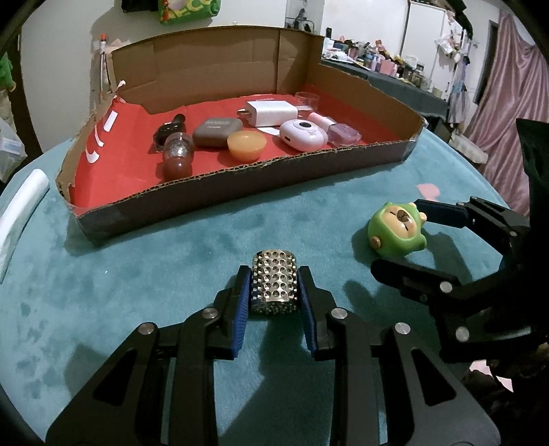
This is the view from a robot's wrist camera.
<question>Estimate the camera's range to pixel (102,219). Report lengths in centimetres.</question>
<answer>~10.7 cm.</answer>
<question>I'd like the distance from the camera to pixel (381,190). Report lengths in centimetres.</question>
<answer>~19.4 cm.</answer>
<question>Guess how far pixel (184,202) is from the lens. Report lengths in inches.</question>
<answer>~5.4 in.</answer>
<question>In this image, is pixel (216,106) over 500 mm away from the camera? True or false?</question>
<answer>False.</answer>
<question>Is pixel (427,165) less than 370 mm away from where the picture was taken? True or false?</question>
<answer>True.</answer>
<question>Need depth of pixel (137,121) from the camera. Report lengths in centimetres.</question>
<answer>~23.3 cm.</answer>
